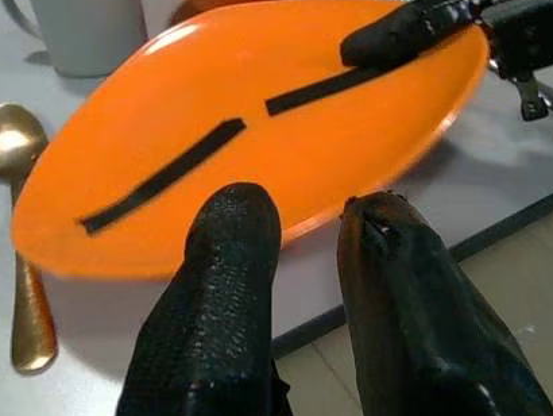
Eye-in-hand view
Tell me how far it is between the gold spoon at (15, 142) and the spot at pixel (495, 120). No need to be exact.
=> about 28 cm
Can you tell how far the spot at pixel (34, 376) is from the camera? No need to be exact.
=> about 23 cm
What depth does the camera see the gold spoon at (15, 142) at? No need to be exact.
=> about 30 cm
